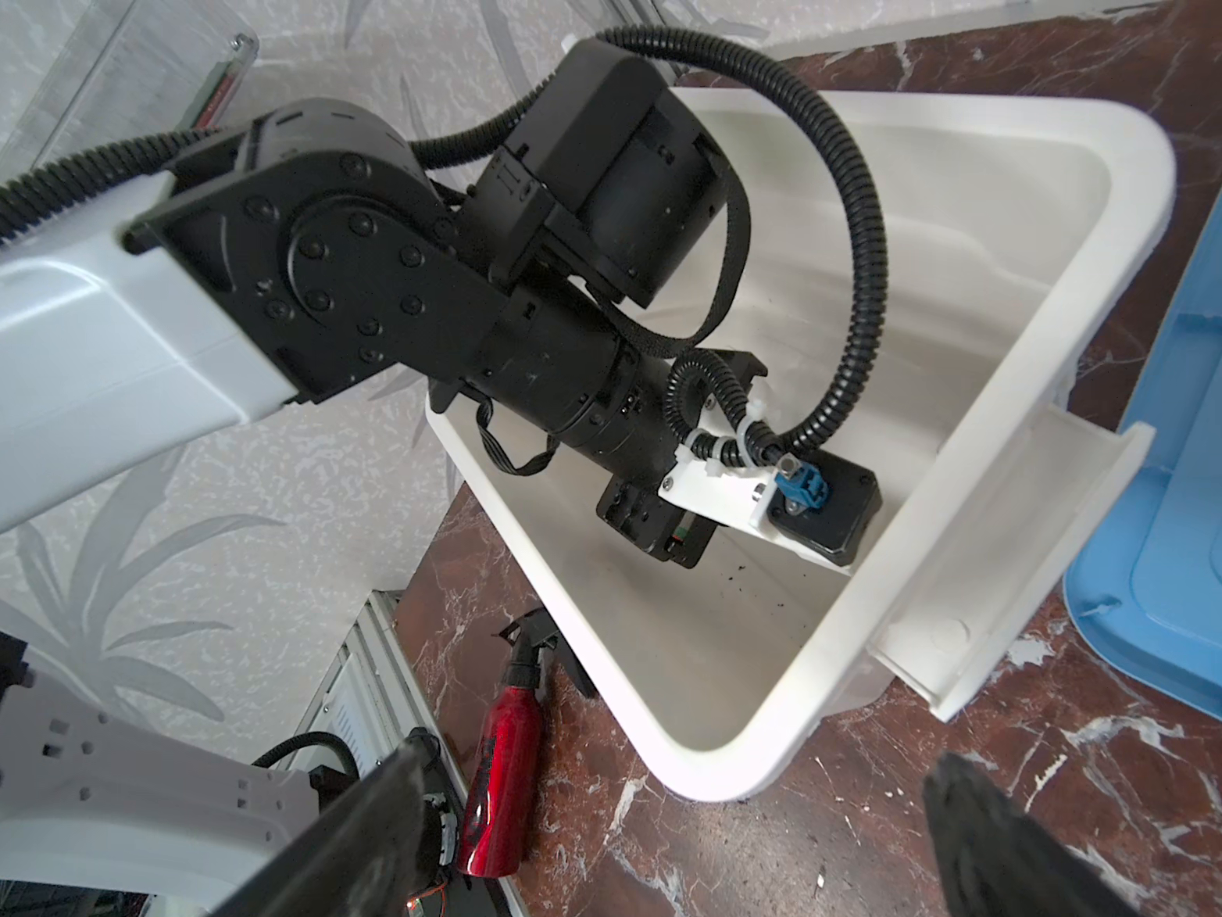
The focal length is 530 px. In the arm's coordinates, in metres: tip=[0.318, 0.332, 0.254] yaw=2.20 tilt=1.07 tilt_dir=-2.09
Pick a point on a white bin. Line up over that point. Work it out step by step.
White bin: pixel (984, 503)
Where the gripper would land: (945, 757)
Error right in the picture ≈ 0.056 m
Error up in the picture ≈ 0.065 m
Picture right, in the arm's axes = (cos(yaw), sin(yaw)) = (cos(2.20), sin(2.20)) = (-0.589, 0.808)
Picture up, in the arm's axes = (-sin(yaw), cos(yaw)) = (-0.808, -0.589)
Move = error right × picture right + error up × picture up = 0.056 × (-0.589, 0.808) + 0.065 × (-0.808, -0.589) = (-0.086, 0.007) m
New position = tip + move = (0.318, 0.332) + (-0.086, 0.007) = (0.232, 0.339) m
Length of the move = √((-0.086)² + 0.007²) = 0.086 m
Lined up to begin with (within 0.02 m)? 0.086 ≥ 0.02, so no
